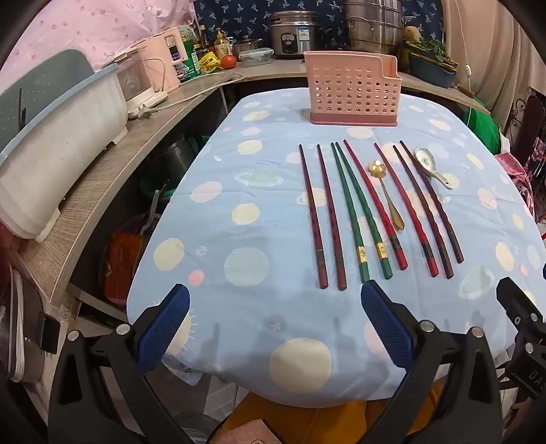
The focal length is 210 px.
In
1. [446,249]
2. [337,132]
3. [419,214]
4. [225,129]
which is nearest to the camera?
[446,249]

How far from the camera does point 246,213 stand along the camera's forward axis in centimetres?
25.7

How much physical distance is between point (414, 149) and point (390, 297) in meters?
0.271

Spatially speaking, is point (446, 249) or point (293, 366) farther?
point (446, 249)

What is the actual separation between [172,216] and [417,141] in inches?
17.38

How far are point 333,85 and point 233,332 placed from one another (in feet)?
1.310

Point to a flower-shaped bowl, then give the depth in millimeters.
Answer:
(386, 191), 247 millimeters

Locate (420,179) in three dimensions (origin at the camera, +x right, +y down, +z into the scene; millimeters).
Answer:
(217, -62, 250)

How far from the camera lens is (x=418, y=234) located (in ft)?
0.652

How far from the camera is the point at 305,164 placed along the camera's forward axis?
298 mm

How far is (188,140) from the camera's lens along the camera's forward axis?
0.645 metres

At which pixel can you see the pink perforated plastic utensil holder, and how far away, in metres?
(353,90), 0.307 metres

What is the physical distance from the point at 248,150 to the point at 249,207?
13.6 cm

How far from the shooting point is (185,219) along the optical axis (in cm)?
26.8

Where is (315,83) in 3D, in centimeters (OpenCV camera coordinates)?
(7.5, -24.9, 31.4)

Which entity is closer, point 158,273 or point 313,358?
point 313,358

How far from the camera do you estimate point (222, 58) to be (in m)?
0.736

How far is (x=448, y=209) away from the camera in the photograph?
210 millimetres

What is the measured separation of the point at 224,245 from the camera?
23.3cm
